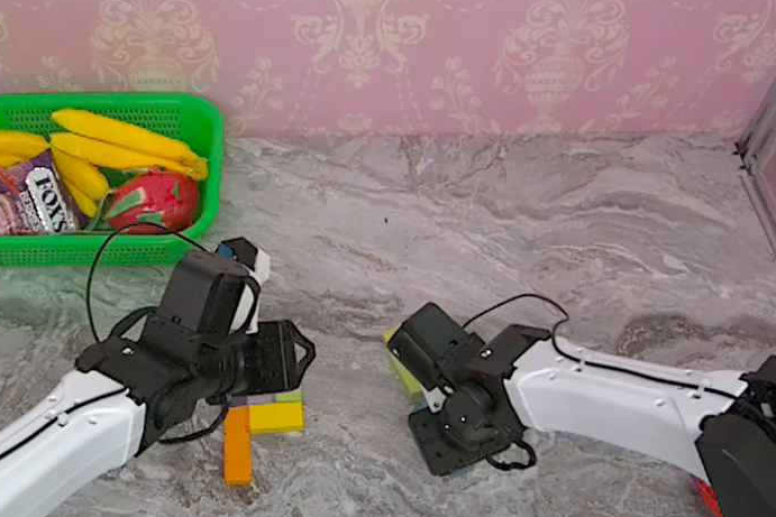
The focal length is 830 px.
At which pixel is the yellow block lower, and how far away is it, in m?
(272, 417), 0.945 m
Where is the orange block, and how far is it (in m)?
(239, 458), 0.923 m
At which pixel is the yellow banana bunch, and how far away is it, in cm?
(81, 146), 110.4 cm
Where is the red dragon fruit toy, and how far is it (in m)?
(158, 203), 1.058 m
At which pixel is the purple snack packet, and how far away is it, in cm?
(29, 196), 107.1 cm
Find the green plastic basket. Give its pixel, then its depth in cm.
(195, 122), 114.7 cm
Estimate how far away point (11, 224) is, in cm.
106.7
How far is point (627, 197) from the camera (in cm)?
117.3
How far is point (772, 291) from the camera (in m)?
1.072
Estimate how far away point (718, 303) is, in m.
1.059
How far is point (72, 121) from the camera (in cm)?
109.9
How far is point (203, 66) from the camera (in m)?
1.151
